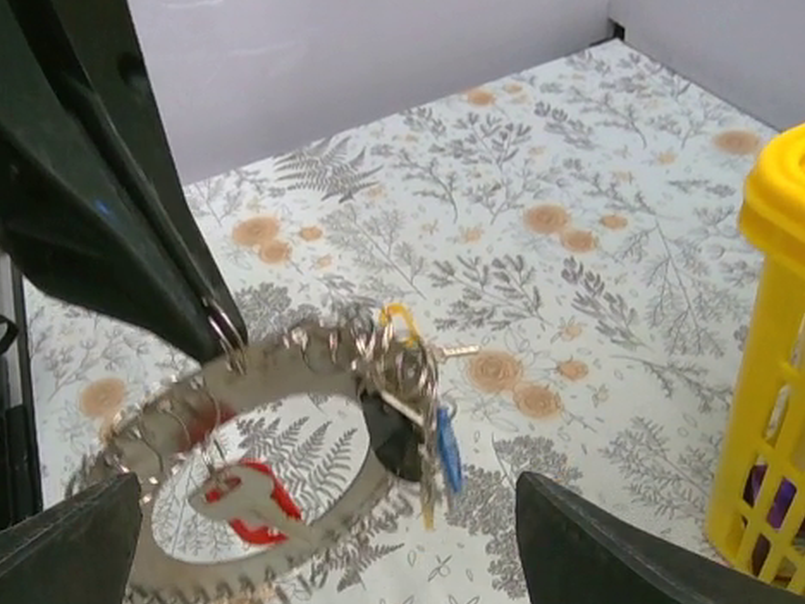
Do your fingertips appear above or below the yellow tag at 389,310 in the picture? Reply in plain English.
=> In the picture, the fingertips are below the yellow tag at 389,310.
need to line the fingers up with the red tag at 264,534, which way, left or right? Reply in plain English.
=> Compared with the jaws, the red tag at 264,534 is off to the left.
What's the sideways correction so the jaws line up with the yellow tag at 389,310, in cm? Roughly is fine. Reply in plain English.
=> The left-right offset of the yellow tag at 389,310 with respect to the end effector is 5 cm right.
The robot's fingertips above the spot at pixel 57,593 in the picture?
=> Yes.
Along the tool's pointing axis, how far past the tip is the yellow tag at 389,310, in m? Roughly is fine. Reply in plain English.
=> For the fingertips to be even with the yellow tag at 389,310, the arm must advance 0.31 m.
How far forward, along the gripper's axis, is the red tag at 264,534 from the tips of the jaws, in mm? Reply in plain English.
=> In the pointing direction, the distance still to close between the jaws and the red tag at 264,534 is 29 mm.
